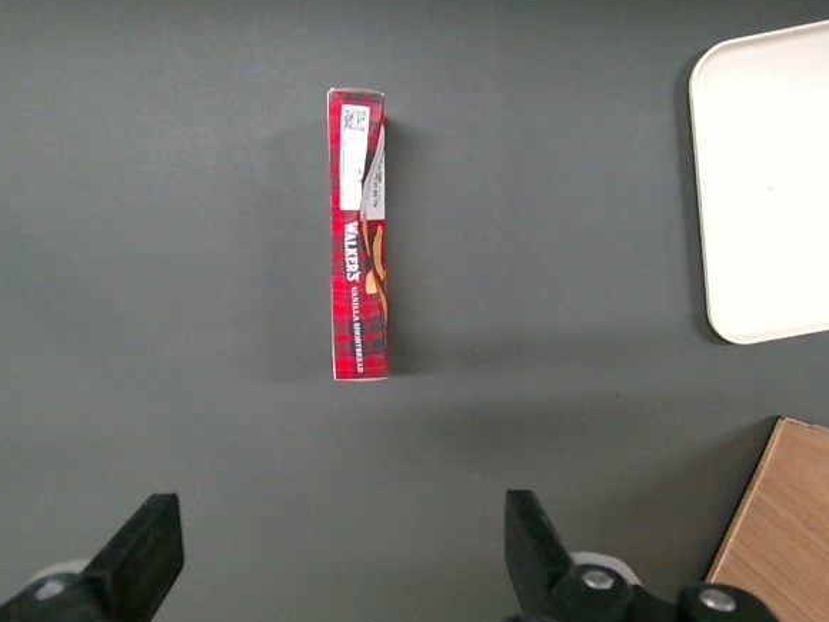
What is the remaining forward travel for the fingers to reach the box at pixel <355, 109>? 10.0 in
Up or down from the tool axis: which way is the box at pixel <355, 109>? up
